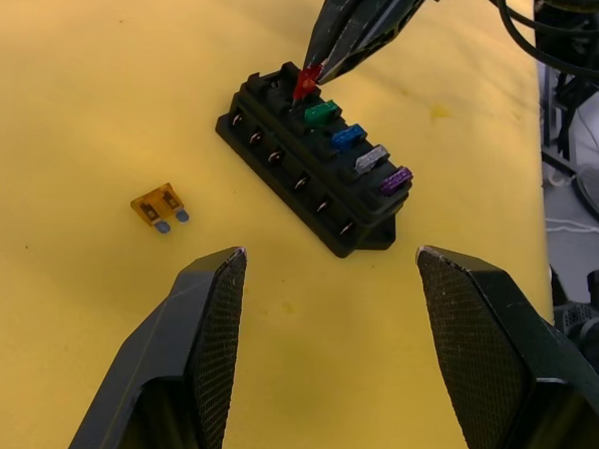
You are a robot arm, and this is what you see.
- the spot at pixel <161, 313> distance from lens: 7 cm
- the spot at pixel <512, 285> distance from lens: 7 cm
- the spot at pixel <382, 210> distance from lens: 18 cm
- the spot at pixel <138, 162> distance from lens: 19 cm
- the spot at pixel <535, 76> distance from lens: 38 cm
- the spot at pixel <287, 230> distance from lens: 20 cm
